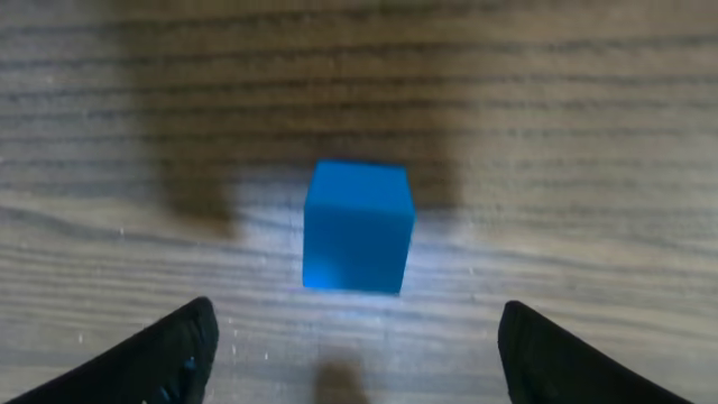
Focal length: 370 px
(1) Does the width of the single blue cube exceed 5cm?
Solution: nope
